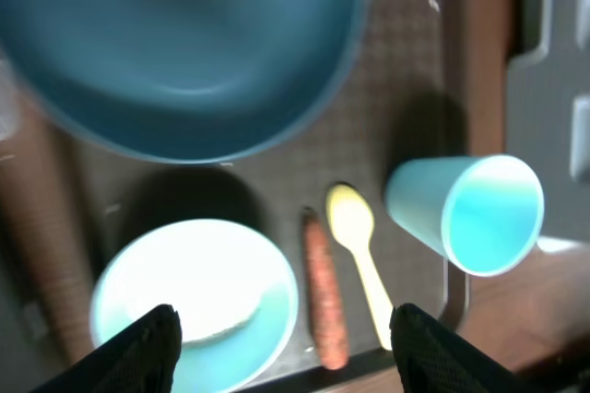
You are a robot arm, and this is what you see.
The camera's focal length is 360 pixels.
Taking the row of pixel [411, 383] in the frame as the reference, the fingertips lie above it.
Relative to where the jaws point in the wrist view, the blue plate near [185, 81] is 38 millimetres up.
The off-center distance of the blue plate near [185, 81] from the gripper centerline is 64 millimetres left.
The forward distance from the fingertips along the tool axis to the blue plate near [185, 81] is 171 millimetres.
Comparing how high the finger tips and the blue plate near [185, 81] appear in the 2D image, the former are lower.
